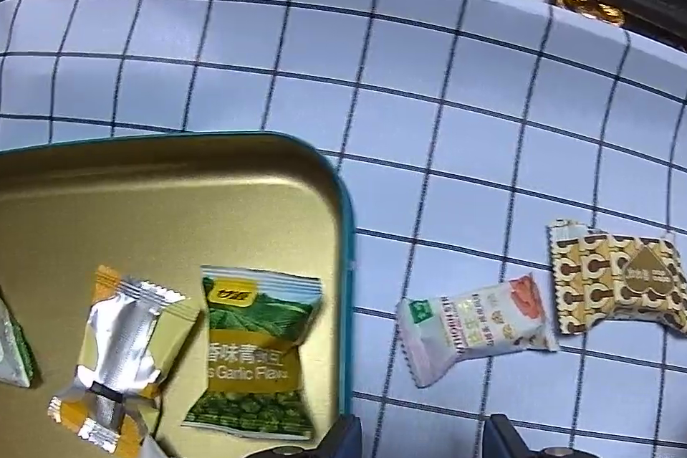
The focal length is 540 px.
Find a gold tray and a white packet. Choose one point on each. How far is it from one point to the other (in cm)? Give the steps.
Gold tray: at (130, 142), depth ≈ 20.3 cm
White packet: at (476, 327), depth ≈ 20.7 cm
Difference across the image ≈ 16.9 cm
Depth difference = 20.7 - 20.3 = 0.4 cm
Total distance = √(difference across the image² + depth difference²) = √(16.9² + 0.4²) = 16.9 cm
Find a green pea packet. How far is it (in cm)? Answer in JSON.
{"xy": [256, 358], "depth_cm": 18.6}
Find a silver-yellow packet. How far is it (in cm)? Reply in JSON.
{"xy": [120, 352], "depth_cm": 18.9}
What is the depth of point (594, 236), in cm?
22.0
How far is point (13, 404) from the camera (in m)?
0.194
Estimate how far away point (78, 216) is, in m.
0.217
